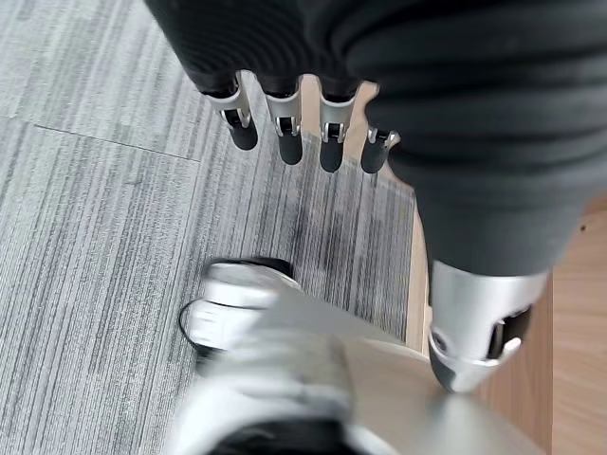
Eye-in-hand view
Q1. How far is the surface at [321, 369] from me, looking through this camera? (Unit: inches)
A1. approximately 5.6 inches

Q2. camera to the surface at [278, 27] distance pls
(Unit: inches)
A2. approximately 2.5 inches

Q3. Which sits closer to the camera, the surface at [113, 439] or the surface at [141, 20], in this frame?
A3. the surface at [113, 439]

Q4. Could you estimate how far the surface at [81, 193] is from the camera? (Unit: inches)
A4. approximately 22.5 inches

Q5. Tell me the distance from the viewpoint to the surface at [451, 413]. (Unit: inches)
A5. approximately 4.6 inches

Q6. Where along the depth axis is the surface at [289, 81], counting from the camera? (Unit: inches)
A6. approximately 4.0 inches

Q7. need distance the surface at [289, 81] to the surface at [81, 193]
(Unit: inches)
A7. approximately 25.1 inches

